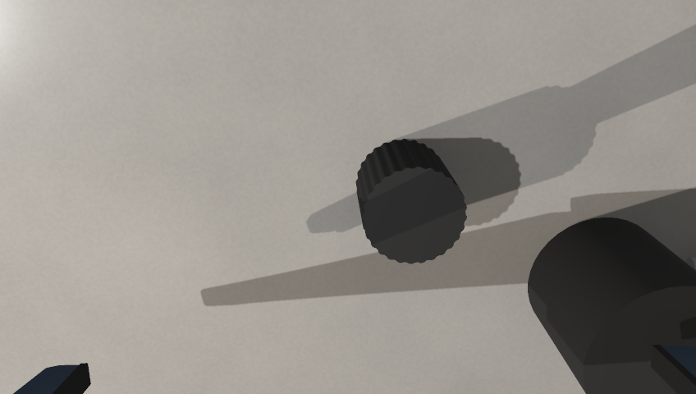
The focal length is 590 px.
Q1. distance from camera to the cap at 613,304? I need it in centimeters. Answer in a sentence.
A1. The depth of the cap at 613,304 is 10.5 cm.

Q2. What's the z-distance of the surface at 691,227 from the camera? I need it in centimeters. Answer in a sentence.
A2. In camera coordinates, the surface at 691,227 has a depth of 13.2 cm.

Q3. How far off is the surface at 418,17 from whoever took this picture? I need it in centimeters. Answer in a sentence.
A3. The photo places the surface at 418,17 at a depth of 11.3 cm.

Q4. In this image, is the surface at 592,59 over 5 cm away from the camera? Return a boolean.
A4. true

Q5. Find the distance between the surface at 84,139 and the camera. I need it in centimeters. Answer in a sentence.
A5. The range from the camera to the surface at 84,139 is 11.8 cm.

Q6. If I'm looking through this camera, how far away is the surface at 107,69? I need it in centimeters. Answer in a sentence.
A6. The range from the camera to the surface at 107,69 is 11.4 cm.

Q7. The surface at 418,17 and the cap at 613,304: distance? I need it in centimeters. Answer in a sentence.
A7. Going straight from the surface at 418,17 to the cap at 613,304 covers 6.3 cm.

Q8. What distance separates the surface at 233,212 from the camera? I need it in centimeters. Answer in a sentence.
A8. In camera coordinates, the surface at 233,212 has a depth of 12.5 cm.

